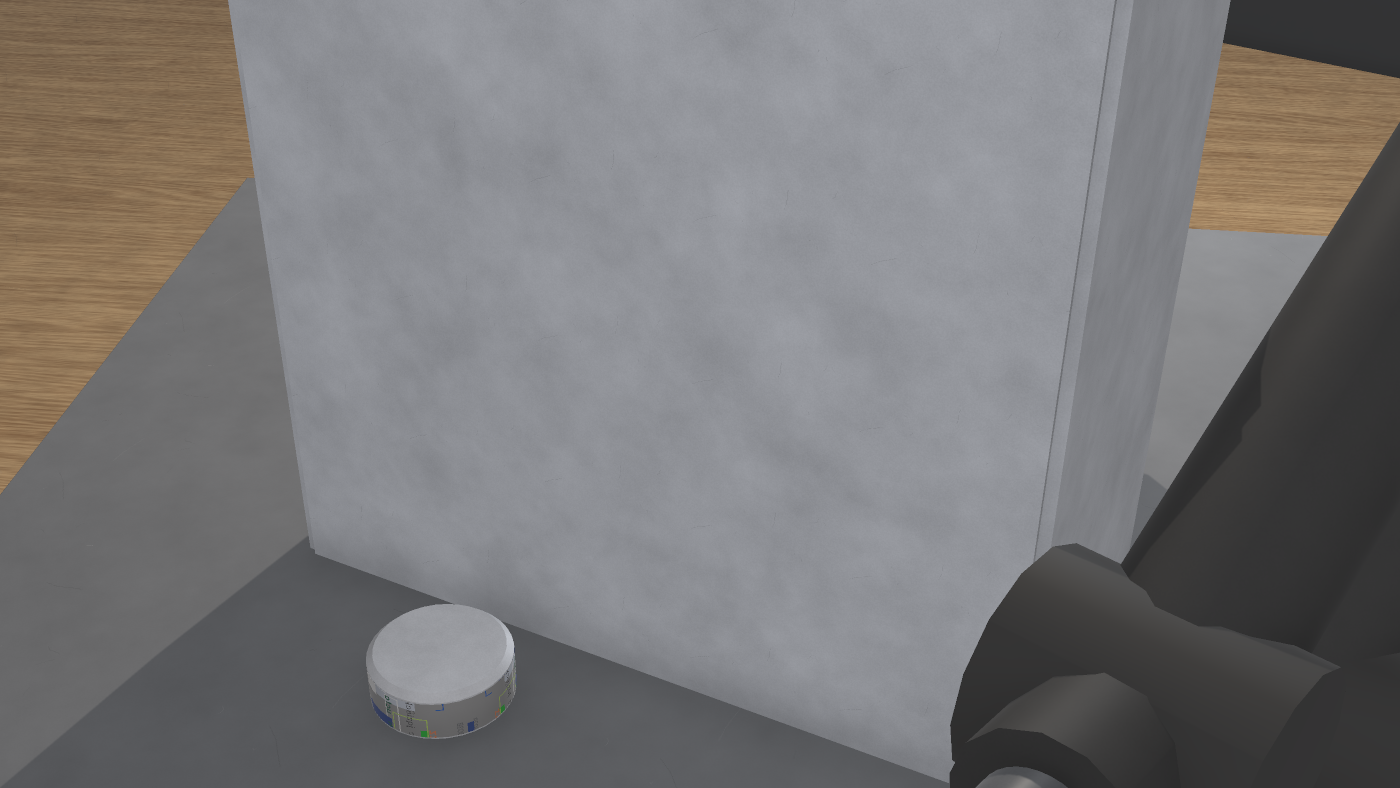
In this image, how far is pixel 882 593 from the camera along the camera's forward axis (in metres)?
0.880

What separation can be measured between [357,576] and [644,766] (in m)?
0.252

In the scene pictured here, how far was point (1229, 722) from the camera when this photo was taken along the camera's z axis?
51.9 centimetres

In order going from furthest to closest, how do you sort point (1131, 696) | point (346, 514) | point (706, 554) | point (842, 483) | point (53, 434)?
point (53, 434), point (346, 514), point (706, 554), point (842, 483), point (1131, 696)

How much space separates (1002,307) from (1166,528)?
20.8cm

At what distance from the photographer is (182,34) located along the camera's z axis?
3.986 meters

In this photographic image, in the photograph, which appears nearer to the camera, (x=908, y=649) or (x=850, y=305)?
(x=850, y=305)

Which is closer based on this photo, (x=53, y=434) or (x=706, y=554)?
(x=706, y=554)

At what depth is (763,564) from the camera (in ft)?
2.987

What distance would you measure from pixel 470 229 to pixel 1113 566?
1.423 ft

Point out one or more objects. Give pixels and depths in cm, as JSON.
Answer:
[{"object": "can", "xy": [441, 671], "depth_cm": 94.7}]

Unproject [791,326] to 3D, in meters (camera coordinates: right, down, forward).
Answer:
(0.045, -0.033, 0.824)

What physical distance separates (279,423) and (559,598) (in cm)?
32.8

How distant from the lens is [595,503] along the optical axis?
3.111ft

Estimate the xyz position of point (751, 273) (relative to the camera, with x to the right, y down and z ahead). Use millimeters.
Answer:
(25, -59, 819)

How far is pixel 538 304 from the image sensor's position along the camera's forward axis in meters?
0.895

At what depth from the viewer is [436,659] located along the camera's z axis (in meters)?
0.956

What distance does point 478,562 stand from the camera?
1021mm
